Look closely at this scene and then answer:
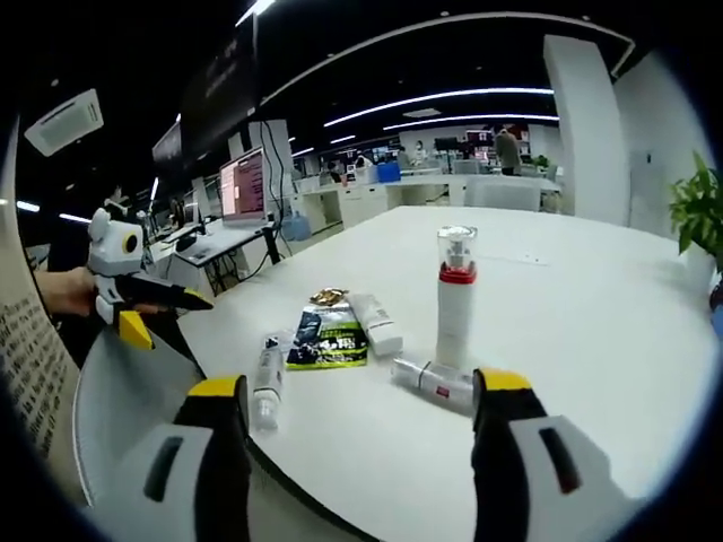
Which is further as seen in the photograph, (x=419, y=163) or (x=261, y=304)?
(x=419, y=163)

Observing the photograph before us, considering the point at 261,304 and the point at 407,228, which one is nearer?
the point at 261,304

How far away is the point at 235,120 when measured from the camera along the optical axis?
452mm

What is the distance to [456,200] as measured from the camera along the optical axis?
2212 mm

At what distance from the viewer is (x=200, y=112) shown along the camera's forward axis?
0.530m

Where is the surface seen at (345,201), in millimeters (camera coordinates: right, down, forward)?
(-196, -938, 3145)

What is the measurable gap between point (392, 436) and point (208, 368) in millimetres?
311

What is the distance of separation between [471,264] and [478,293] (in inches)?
8.47

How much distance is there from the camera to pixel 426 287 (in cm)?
45.2

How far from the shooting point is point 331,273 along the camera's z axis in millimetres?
590

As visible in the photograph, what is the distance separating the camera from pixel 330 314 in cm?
41.7

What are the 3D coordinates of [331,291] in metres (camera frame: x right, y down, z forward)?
(-0.059, 0.046, 0.500)

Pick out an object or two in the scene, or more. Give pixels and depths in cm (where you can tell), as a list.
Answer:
- dark-and-green sachet [328, 335]: 35.7 cm
- white tabletop [588, 305]
- tall pump bottle [454, 296]: 22.2 cm
- white tube [374, 323]: 32.9 cm
- gold wrapper [328, 297]: 47.8 cm
- small bottle [436, 381]: 22.1 cm

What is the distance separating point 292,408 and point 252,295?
0.376 metres

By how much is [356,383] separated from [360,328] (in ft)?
0.356

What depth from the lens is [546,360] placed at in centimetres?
21.9

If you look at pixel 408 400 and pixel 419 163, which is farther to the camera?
pixel 419 163

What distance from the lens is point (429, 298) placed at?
0.414 metres
